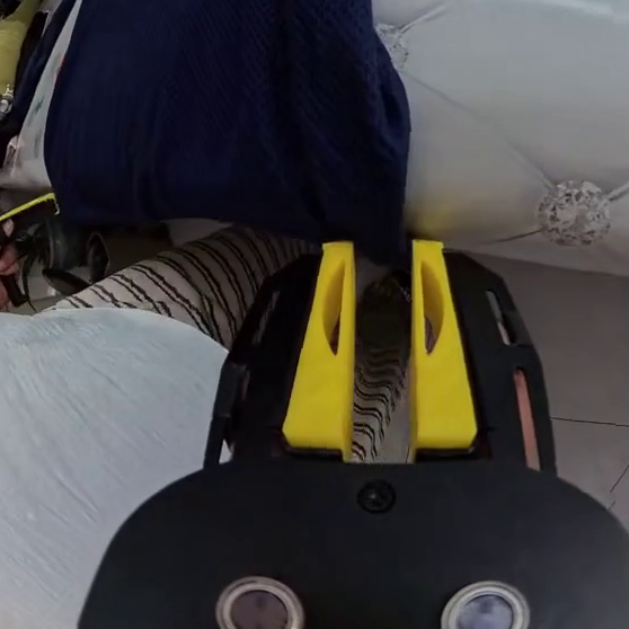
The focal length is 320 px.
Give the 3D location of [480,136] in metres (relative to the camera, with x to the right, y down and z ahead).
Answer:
(0.075, -0.079, 0.115)

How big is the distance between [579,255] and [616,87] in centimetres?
8.9

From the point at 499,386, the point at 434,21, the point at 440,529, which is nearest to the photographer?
the point at 440,529

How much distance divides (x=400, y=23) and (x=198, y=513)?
198 mm

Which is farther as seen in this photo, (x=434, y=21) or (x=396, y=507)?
(x=434, y=21)

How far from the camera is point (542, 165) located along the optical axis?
0.353 feet

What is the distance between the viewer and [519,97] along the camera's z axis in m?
0.098

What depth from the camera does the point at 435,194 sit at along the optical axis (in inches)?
5.49

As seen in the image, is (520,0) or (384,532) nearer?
(384,532)

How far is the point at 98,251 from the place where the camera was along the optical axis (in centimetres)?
141.9

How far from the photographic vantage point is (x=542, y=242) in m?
0.132

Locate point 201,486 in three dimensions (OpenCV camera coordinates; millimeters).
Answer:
(-22, 33, 55)

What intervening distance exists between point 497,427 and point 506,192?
11.6 centimetres

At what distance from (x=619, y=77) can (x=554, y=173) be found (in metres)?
0.061

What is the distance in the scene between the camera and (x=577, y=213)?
4.34 inches

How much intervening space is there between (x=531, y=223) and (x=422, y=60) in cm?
9.9

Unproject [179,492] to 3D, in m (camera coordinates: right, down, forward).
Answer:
(-0.026, 0.034, 0.055)

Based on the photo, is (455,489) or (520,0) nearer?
(455,489)

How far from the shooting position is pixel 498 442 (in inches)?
2.24

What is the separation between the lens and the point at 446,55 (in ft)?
0.345

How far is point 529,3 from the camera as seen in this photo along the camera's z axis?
0.076m

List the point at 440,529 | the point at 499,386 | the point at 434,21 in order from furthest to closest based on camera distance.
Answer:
the point at 434,21
the point at 499,386
the point at 440,529

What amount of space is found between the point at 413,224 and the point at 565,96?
0.335 ft
